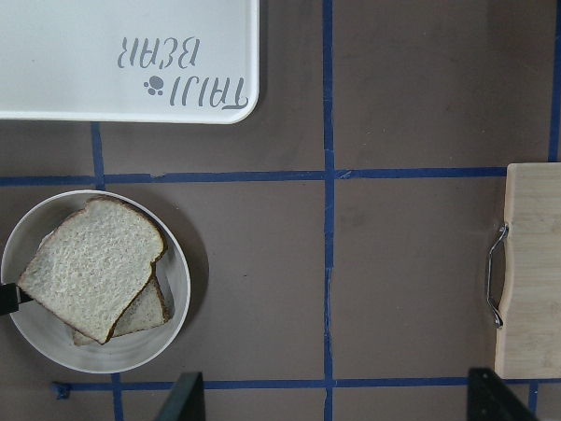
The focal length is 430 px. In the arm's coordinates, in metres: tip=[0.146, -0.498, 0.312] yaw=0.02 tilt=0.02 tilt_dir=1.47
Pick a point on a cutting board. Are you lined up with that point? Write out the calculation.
Cutting board: at (546, 340)
Going straight down, the gripper lands at: (312, 250)
Offset right in the picture ≈ 0.254 m
Offset up in the picture ≈ -0.105 m
Picture right, in the arm's axes = (cos(yaw), sin(yaw)) = (cos(0.02), sin(0.02)) = (1.000, 0.020)
Picture up, in the arm's axes = (-sin(yaw), cos(yaw)) = (-0.020, 1.000)
Move = offset right × picture right + offset up × picture up = 0.254 × (1.000, 0.020) + (-0.105) × (-0.020, 1.000) = (0.256, -0.100) m
Target = tip + move = (0.146, -0.498) + (0.256, -0.100) = (0.402, -0.598) m
Length of the move = √(0.256² + (-0.100)²) = 0.275 m
Lined up (within 0.02 m)? 0.275 ≥ 0.02, so no
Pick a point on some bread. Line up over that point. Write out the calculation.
Bread: at (94, 265)
Going straight down, the gripper lands at: (312, 250)
Offset right in the picture ≈ -0.221 m
Offset up in the picture ≈ -0.005 m
Picture right, in the arm's axes = (cos(yaw), sin(yaw)) = (cos(0.02), sin(0.02)) = (1.000, 0.020)
Picture up, in the arm's axes = (-sin(yaw), cos(yaw)) = (-0.020, 1.000)
Move = offset right × picture right + offset up × picture up = -0.221 × (1.000, 0.020) + (-0.005) × (-0.020, 1.000) = (-0.221, -0.009) m
Target = tip + move = (0.146, -0.498) + (-0.221, -0.009) = (-0.075, -0.507) m
Length of the move = √((-0.221)² + (-0.009)²) = 0.221 m
Lined up before the move (within 0.02 m)? 0.221 ≥ 0.02, so no
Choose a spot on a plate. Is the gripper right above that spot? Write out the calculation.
Plate: at (125, 352)
Going straight down, the gripper lands at: (312, 250)
Offset right in the picture ≈ -0.208 m
Offset up in the picture ≈ -0.107 m
Picture right, in the arm's axes = (cos(yaw), sin(yaw)) = (cos(0.02), sin(0.02)) = (1.000, 0.020)
Picture up, in the arm's axes = (-sin(yaw), cos(yaw)) = (-0.020, 1.000)
Move = offset right × picture right + offset up × picture up = -0.208 × (1.000, 0.020) + (-0.107) × (-0.020, 1.000) = (-0.206, -0.111) m
Target = tip + move = (0.146, -0.498) + (-0.206, -0.111) = (-0.060, -0.609) m
Length of the move = √((-0.206)² + (-0.111)²) = 0.234 m
Lined up (within 0.02 m)? 0.234 ≥ 0.02, so no
